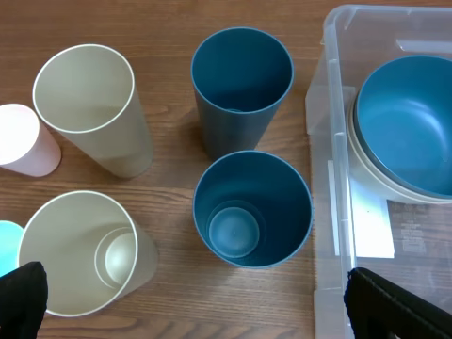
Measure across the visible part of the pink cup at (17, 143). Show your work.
Physical span ≈ 7.6 cm
Edge pixels: (10, 170), (28, 108)
Span in the image = √((28 - 10)² + (170 - 108)²) = 65 px
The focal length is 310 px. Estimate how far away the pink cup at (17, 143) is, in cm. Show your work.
Depth = focal length × physical span / span in the image = 310 × 7.6 / 65 = 36.2 cm
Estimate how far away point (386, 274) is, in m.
0.37
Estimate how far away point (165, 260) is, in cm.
38.0
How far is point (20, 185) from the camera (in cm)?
41.6
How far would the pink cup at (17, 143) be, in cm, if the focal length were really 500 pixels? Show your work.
Depth = focal length × physical span / span in the image = 500 × 7.6 / 65 = 58.5 cm
